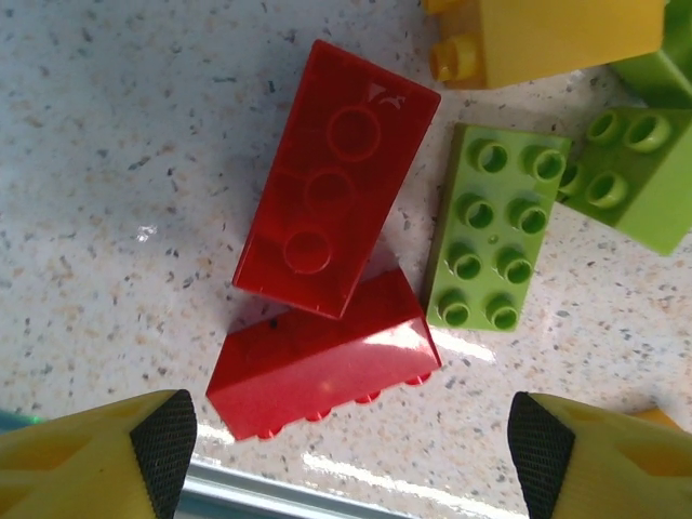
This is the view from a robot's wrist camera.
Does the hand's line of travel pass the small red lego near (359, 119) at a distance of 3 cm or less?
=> no
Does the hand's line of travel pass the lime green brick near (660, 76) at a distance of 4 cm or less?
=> no
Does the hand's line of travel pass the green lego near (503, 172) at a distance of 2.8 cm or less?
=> no
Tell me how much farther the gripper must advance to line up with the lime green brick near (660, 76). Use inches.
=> 1.9 in.
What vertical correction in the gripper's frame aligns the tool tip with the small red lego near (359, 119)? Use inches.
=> It's 2.2 in up in the gripper's frame.
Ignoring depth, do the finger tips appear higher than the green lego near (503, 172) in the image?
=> No.
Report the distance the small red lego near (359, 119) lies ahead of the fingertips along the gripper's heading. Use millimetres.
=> 36 mm in the pointing direction.
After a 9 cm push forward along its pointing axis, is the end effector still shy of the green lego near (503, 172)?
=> no
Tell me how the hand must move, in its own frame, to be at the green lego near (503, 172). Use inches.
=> Shift 1.6 in right, 1.6 in up and 1.9 in forward.
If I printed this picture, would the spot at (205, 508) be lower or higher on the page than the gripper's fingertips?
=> The spot at (205, 508) is lower in the picture.
